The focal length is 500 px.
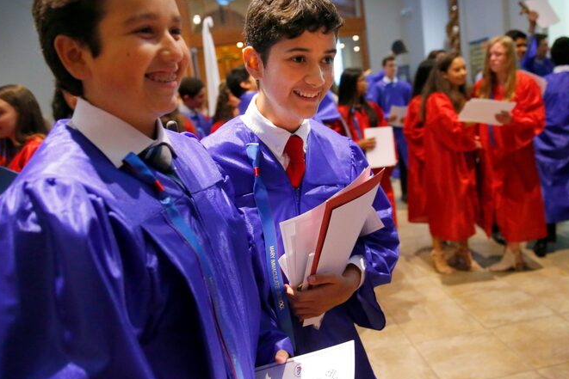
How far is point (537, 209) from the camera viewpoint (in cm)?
377

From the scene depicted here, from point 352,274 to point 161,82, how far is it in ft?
2.21

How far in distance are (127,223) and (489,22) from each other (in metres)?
7.84

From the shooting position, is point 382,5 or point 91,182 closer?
point 91,182

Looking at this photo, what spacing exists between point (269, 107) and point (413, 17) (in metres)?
9.58

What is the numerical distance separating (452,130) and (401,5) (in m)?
7.74

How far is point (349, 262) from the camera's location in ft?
4.04

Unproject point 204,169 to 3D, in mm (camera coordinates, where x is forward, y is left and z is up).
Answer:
(923, 147, 36)

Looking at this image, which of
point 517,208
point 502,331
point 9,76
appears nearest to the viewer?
point 502,331

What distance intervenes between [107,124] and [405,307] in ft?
9.96

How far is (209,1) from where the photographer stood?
1005 cm

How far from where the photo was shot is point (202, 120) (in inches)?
188

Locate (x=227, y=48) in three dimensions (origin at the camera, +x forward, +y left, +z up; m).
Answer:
(10.09, 1.14, 2.83)

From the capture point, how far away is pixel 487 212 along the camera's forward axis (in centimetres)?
397

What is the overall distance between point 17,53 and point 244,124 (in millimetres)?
5617

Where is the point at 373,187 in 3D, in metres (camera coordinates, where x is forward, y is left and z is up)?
(1.02, -0.18, 0.00)

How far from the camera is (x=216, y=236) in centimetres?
85

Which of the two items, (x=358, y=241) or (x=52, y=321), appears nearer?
(x=52, y=321)

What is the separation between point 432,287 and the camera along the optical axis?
146 inches

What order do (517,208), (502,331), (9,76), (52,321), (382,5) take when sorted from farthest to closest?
(382,5), (9,76), (517,208), (502,331), (52,321)

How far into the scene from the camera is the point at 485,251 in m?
4.42

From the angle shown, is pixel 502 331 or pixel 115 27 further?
pixel 502 331

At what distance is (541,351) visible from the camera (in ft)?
8.67
